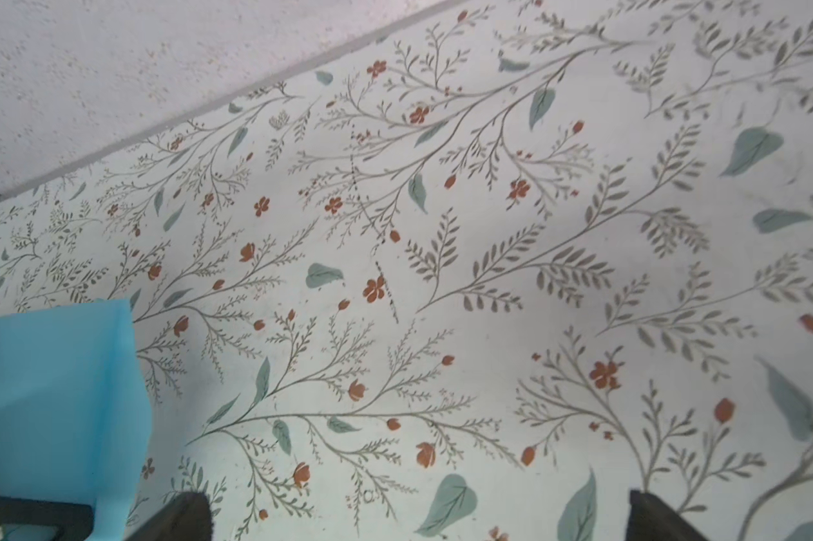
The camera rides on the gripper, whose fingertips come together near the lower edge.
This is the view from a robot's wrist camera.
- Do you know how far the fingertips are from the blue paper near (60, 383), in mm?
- 245 mm.
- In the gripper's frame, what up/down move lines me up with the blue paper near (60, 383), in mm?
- 71 mm down.
